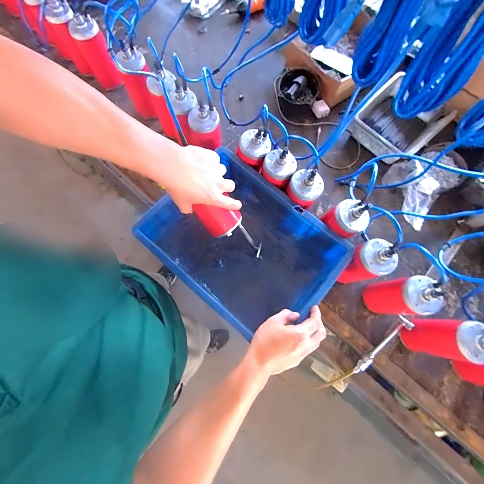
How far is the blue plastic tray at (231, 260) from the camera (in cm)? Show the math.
Edges: (162, 197), (302, 320)
Actual span ≈ 43.8 cm
Span in the image = √((302 - 162)² + (320 - 197)²) = 186 px
Focal length ≈ 240 px
Depth = focal length · actual span / span in the image = 240 · 43.8 / 186 = 56.5 cm
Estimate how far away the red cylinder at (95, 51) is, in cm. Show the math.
Edges: (76, 14), (114, 89)
Actual span ≈ 25.5 cm
Span in the image = √((114 - 76)² + (89 - 14)²) = 84 px
Depth = focal length · actual span / span in the image = 240 · 25.5 / 84 = 72.9 cm
